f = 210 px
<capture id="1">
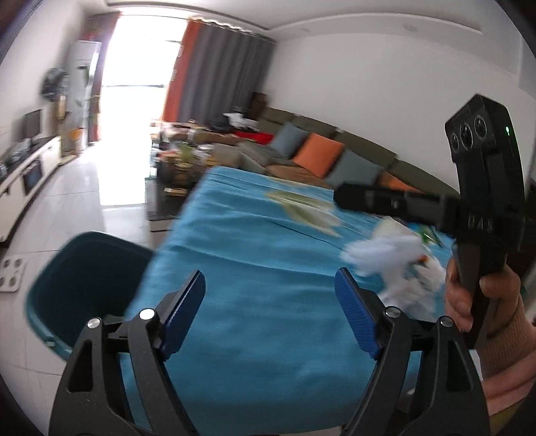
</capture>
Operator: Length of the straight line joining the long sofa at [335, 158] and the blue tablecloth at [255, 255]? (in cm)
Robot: 185.5 cm
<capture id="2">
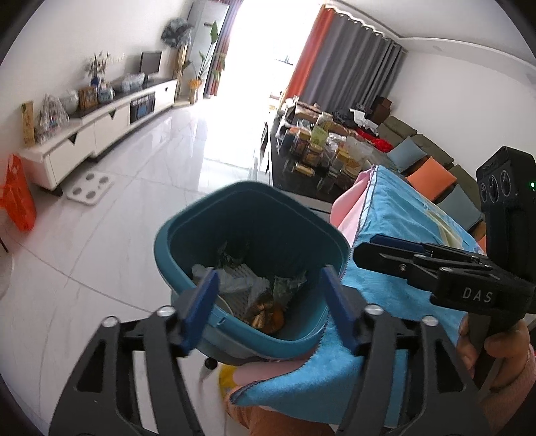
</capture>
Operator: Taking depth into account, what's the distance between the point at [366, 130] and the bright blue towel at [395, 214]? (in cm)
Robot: 281.2 cm
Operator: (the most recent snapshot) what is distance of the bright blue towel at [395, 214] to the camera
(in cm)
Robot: 24.7 cm
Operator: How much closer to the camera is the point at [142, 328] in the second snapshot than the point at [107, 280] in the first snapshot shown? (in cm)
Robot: 18.9 cm
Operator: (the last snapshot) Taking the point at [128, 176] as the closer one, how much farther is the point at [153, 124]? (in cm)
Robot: 66.0 cm
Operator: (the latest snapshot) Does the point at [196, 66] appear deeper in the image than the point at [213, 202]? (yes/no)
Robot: yes
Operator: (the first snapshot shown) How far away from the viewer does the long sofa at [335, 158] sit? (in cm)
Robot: 186.1 cm
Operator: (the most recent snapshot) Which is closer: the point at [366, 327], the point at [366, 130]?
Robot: the point at [366, 327]
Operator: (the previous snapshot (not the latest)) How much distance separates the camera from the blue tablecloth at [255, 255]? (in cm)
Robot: 23.4 cm
